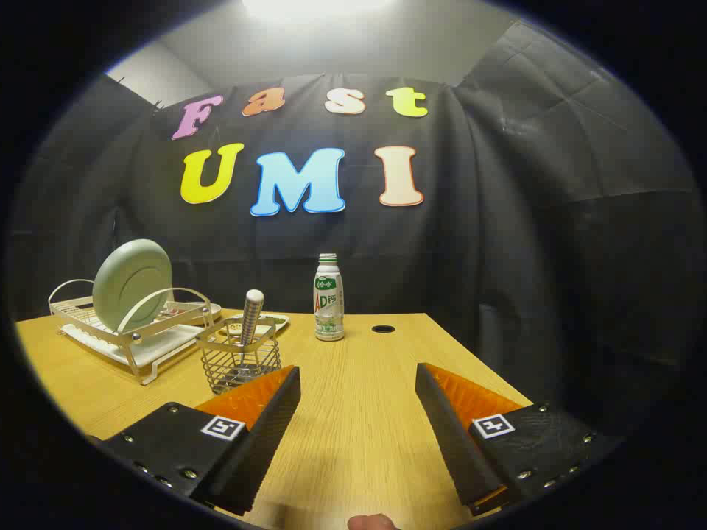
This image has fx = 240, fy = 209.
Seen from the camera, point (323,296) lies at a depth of 46.8 cm.
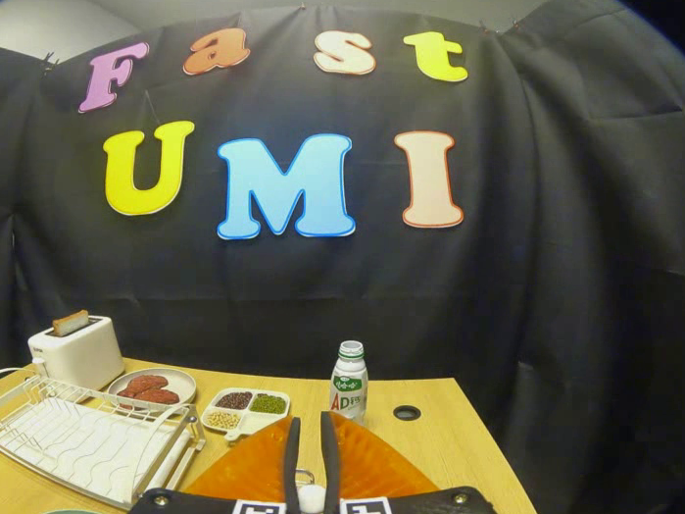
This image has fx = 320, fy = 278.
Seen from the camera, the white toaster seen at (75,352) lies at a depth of 44.9 cm.
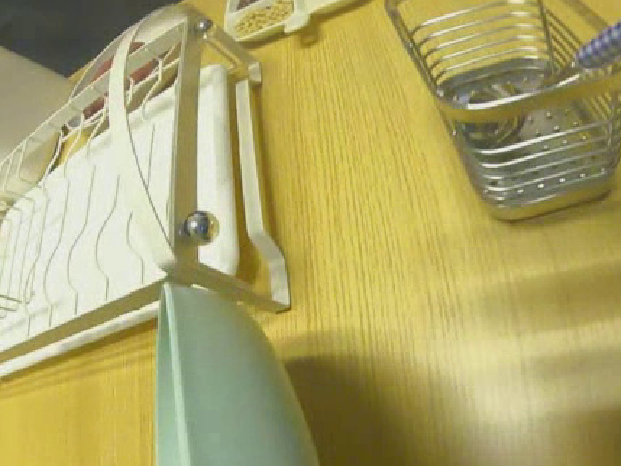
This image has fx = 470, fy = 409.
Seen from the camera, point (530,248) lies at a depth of 21.3 cm.
